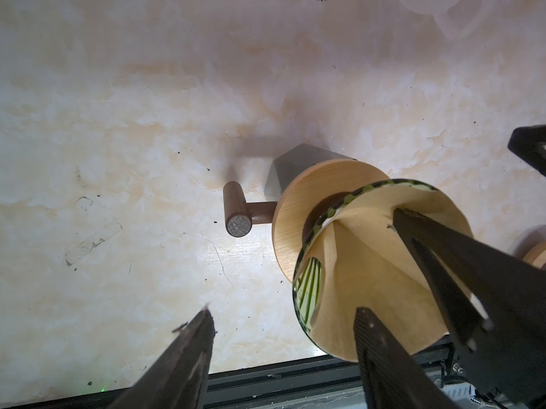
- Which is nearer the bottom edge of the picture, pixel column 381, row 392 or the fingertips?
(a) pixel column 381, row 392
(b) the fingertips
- (a) pixel column 381, row 392
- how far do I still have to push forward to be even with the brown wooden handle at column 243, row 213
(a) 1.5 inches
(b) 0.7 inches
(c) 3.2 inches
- (c) 3.2 inches
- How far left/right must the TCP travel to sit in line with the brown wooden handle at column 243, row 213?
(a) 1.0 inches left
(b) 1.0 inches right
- (a) 1.0 inches left
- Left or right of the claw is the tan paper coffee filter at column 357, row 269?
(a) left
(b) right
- (b) right
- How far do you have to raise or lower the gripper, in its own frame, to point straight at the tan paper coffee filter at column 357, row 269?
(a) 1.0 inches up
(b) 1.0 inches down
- (b) 1.0 inches down
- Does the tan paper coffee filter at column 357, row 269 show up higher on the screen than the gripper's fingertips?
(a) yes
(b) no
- (a) yes
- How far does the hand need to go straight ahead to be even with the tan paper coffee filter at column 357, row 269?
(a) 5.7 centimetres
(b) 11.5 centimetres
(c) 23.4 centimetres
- (a) 5.7 centimetres
